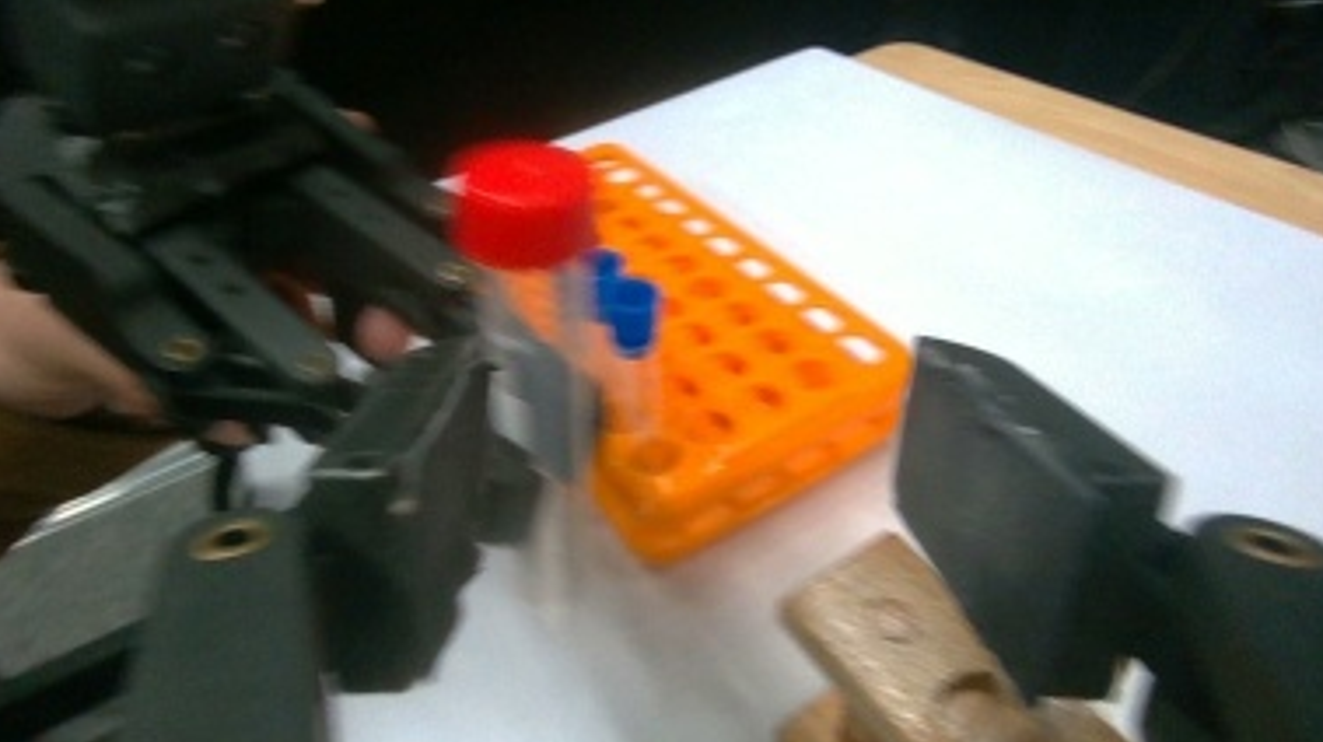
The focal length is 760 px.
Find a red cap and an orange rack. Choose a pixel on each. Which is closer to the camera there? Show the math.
Red cap: at (523, 201), depth ≈ 10.5 cm
Orange rack: at (782, 365), depth ≈ 28.4 cm
Comparison: 10.5 < 28.4
Closer to the camera: red cap
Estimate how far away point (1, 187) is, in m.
0.144
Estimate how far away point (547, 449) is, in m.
0.133
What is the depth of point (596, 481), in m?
0.272
